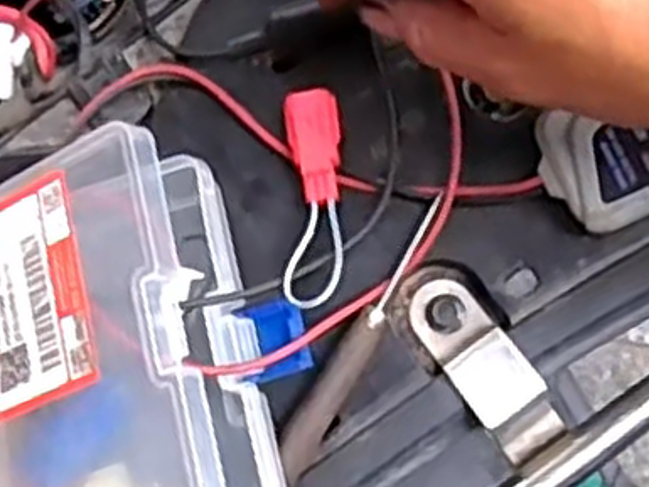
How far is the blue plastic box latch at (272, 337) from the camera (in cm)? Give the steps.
Edge pixels: (262, 301), (281, 378)
True span: about 2.6 cm
Apparent span = sqrt((281 - 262)^2 + (378 - 301)^2) = 79 px
Focal length: about 1120 px
Depth = focal length * true span / apparent span = 1120 * 2.6 / 79 = 36.9 cm
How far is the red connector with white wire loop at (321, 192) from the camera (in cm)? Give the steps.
Edge pixels: (314, 88), (313, 308)
True span: about 7.4 cm
Apparent span = sqrt((314 - 313)^2 + (308 - 88)^2) = 220 px
Depth = focal length * true span / apparent span = 1120 * 7.4 / 220 = 37.7 cm
